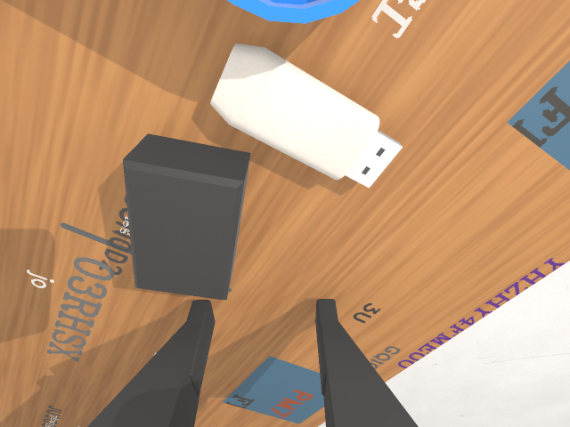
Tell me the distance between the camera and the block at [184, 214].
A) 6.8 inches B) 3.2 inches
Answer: B
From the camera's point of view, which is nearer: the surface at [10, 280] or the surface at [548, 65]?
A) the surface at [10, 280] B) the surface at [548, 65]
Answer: B
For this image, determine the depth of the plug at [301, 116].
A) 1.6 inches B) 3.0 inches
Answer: B
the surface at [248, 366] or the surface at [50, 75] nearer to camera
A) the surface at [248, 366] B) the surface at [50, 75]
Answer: B
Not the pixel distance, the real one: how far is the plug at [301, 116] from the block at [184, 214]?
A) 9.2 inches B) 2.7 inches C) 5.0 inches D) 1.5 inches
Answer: D
